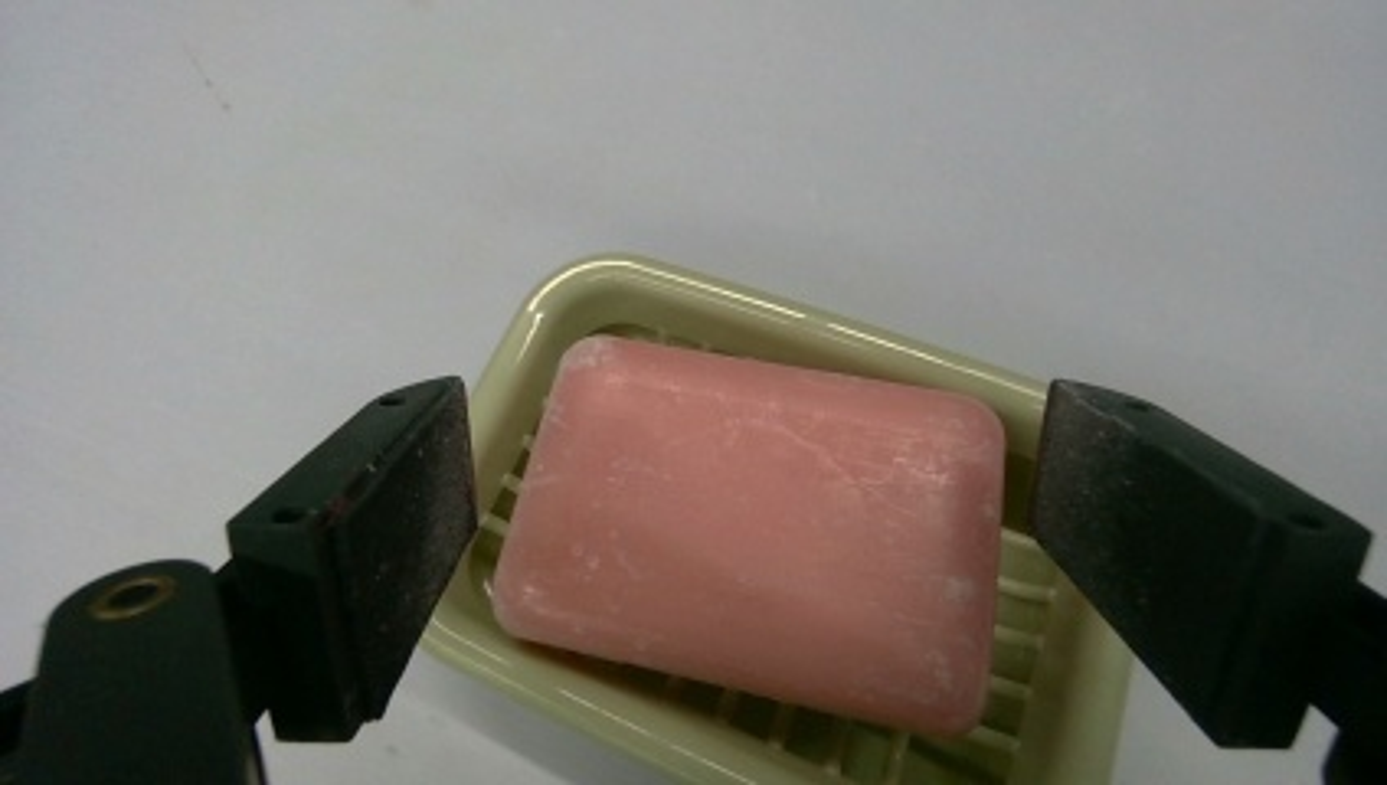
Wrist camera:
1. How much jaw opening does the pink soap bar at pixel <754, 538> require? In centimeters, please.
5.0 centimeters.
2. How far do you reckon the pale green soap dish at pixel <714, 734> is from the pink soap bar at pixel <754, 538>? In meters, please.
0.033 meters.
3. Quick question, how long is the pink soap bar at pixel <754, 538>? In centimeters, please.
7.3 centimeters.
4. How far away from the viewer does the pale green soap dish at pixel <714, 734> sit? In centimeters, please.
11.1 centimeters.
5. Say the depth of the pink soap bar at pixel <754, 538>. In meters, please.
0.106 meters.
